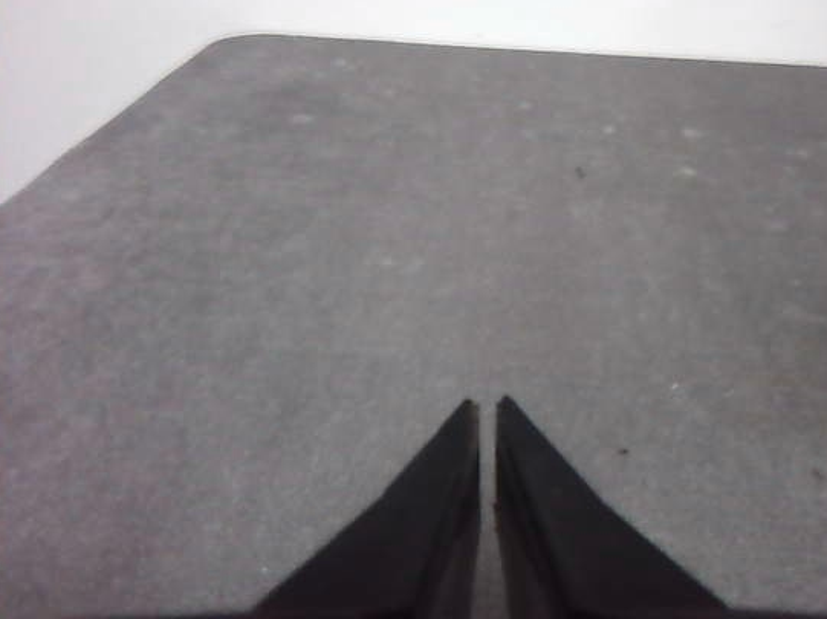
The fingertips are 0.119m off the tabletop.
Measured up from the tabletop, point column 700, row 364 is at 0.000m.
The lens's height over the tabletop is 0.211m.
